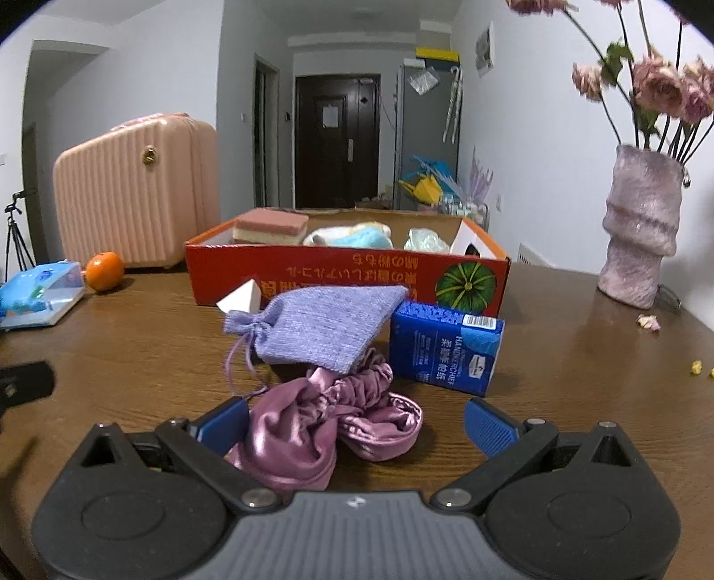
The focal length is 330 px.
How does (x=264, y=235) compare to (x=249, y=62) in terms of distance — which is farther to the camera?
(x=249, y=62)

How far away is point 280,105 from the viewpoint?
3.430 meters

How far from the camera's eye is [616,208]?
0.362m

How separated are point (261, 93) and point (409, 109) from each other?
6.004 ft

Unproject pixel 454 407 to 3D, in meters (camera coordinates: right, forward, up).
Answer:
(0.066, 0.215, -0.058)

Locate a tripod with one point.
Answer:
(16,232)

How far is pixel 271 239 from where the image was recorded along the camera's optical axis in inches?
12.97

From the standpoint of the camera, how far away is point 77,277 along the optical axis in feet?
1.149

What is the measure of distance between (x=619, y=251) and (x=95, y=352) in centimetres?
68.8

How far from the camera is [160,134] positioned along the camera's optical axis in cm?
34.0

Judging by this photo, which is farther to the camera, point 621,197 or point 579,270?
point 579,270

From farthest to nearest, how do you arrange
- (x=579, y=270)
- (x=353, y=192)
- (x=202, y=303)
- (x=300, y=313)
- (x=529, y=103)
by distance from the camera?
(x=353, y=192)
(x=529, y=103)
(x=579, y=270)
(x=202, y=303)
(x=300, y=313)

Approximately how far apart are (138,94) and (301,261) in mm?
3216

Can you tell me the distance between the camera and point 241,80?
2366mm

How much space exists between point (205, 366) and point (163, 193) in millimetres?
294

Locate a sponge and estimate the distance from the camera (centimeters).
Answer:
(271, 226), 32.5 centimeters

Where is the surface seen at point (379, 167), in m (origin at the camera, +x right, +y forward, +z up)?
(0.293, 4.312, 2.162)

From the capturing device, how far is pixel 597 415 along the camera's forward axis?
0.645 ft

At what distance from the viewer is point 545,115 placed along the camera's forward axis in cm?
97.1
